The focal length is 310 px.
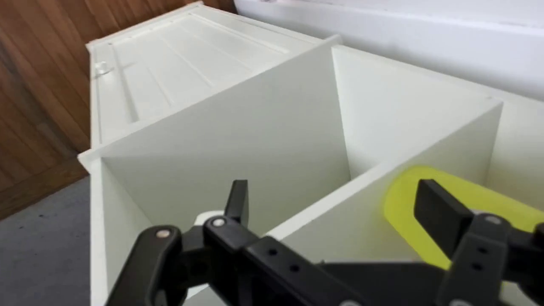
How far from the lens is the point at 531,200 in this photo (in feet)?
0.999

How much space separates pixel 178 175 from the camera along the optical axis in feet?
1.486

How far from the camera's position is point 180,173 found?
452mm

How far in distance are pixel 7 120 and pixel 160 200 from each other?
94.8 cm

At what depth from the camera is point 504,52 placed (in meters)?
0.414

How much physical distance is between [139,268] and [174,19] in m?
1.080

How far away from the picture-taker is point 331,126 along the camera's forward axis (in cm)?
54.7

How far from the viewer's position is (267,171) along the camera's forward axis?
0.525 meters

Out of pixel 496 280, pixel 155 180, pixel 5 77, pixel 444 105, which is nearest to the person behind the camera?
pixel 496 280

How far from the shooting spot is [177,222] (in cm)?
48.6

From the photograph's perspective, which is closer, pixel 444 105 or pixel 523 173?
pixel 523 173

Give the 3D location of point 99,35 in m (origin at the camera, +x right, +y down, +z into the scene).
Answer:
(-0.592, -0.406, 1.059)

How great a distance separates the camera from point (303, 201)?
1.940 ft

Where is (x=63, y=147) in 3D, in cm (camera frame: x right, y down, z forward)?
(-78.1, -2.7, 116.0)

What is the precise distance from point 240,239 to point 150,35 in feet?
3.155

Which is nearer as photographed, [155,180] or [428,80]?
[428,80]

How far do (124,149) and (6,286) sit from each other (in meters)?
1.397

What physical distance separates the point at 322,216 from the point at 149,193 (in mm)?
301

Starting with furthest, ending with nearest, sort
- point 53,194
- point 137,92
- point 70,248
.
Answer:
1. point 70,248
2. point 53,194
3. point 137,92

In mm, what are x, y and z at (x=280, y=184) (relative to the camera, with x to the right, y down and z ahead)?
(11, 52, 549)

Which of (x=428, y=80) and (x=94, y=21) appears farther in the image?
(x=94, y=21)

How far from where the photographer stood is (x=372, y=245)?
0.282 meters

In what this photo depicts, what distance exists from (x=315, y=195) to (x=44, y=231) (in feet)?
4.044
